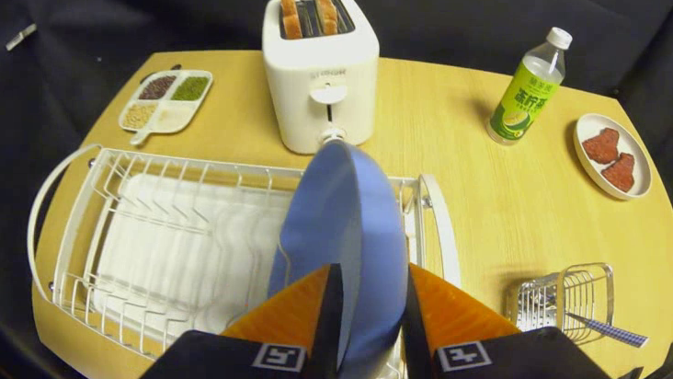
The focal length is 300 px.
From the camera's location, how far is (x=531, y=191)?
35.7 cm

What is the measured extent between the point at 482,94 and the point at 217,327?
0.554 m

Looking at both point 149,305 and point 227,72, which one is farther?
point 227,72

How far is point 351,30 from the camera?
0.279 meters

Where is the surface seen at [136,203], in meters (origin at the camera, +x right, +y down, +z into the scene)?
(-0.258, 0.031, 0.326)

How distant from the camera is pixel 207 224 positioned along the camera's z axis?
319 mm

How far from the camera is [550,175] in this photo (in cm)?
36.9

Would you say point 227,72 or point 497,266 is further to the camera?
point 227,72

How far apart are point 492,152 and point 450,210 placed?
0.434 feet

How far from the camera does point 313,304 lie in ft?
0.362

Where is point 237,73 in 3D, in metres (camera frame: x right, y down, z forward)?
(-0.180, -0.225, 0.471)

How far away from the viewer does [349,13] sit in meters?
0.303

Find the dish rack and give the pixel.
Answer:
[145,238]

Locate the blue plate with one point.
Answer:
(343, 238)

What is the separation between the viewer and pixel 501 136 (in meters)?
0.389

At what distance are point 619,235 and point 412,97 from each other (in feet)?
1.420

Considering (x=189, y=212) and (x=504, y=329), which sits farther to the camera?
(x=189, y=212)

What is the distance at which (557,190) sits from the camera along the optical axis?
1.162ft

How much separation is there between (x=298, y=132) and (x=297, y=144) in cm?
2.5
